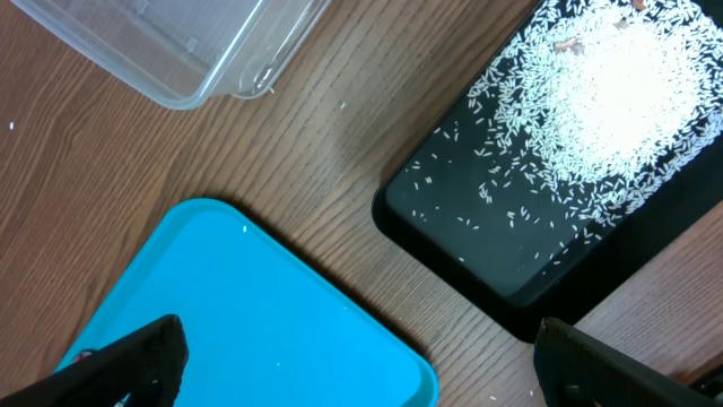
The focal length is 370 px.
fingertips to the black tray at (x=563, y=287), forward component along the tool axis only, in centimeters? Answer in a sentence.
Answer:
Depth-wise, along the approach, the black tray lies in front of the fingers by 18.4cm.
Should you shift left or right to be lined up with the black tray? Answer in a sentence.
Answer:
With respect to the fingers, the black tray is located on the right.
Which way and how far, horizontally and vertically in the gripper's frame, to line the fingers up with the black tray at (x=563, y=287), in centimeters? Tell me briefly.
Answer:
It's 17.5cm to the right and 12.6cm down.
